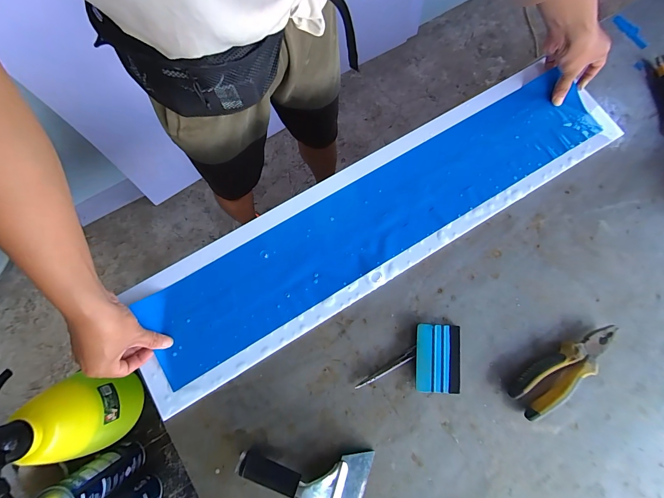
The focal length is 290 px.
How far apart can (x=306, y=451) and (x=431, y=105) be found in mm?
1444

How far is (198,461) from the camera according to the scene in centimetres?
41.4

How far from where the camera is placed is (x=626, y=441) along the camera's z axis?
42.2 cm

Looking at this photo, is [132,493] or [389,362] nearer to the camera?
[389,362]

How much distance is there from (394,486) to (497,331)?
0.27 meters

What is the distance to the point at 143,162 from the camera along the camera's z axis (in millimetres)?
1206

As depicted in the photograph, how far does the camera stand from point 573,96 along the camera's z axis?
529 mm

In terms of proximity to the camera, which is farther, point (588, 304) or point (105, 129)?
point (105, 129)

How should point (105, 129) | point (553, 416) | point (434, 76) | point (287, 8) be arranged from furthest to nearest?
1. point (434, 76)
2. point (105, 129)
3. point (553, 416)
4. point (287, 8)

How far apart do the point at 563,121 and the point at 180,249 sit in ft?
4.27

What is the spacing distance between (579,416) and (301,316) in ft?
1.44

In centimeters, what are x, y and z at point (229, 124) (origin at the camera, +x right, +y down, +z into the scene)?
(-19.3, -23.5, 54.7)

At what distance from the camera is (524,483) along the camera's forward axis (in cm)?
40.9

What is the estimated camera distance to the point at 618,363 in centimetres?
44.8

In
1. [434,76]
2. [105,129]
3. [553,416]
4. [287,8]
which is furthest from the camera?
[434,76]

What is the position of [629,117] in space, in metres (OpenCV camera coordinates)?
(0.542, -0.239, 0.528)

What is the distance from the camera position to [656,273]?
47.1 centimetres

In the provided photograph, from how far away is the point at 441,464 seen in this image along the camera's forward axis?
0.42 m

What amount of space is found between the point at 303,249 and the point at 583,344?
17.49 inches

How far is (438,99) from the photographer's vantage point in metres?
1.36

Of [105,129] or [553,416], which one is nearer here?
[553,416]

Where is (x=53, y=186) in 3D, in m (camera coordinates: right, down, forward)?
(-0.284, -0.064, 0.296)

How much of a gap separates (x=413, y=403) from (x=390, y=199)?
322 millimetres
